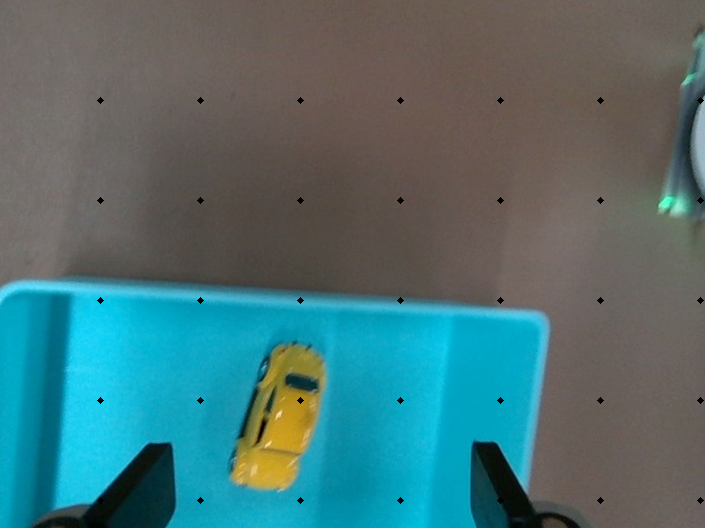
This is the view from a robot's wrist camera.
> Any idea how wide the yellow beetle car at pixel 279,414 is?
approx. 48 mm
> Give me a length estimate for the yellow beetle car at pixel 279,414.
approx. 103 mm
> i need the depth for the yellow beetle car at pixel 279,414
approx. 338 mm
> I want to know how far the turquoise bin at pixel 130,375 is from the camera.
approx. 334 mm
